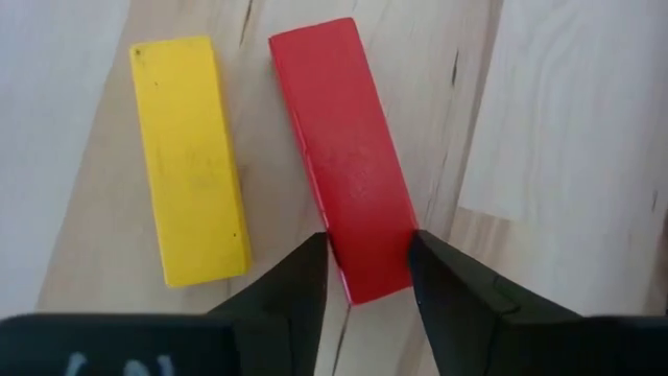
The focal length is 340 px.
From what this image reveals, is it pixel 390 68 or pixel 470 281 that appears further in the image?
pixel 390 68

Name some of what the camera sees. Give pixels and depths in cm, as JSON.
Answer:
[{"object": "red bar", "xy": [350, 157], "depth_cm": 9.5}, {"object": "yellow bar", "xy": [189, 157], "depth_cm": 9.0}]

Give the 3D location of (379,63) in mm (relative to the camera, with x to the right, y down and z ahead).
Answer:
(13, -40, 106)

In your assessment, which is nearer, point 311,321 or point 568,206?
point 311,321

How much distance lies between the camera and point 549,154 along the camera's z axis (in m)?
0.112

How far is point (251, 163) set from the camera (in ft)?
0.341

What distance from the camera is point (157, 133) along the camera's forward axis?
0.293 ft

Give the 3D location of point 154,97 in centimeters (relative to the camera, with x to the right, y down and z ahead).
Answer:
(-4.9, -2.5, 9.0)

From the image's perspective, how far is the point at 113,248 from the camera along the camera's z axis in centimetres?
10.1

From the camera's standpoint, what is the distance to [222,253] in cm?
9.2

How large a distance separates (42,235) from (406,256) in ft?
0.354

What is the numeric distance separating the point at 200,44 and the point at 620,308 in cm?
15.9

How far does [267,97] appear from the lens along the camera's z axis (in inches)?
4.08

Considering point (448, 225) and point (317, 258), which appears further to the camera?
point (448, 225)

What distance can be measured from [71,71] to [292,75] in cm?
6.7

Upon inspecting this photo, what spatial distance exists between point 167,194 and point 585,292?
136 millimetres

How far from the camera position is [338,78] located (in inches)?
3.68

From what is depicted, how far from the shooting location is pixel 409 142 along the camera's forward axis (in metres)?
0.108
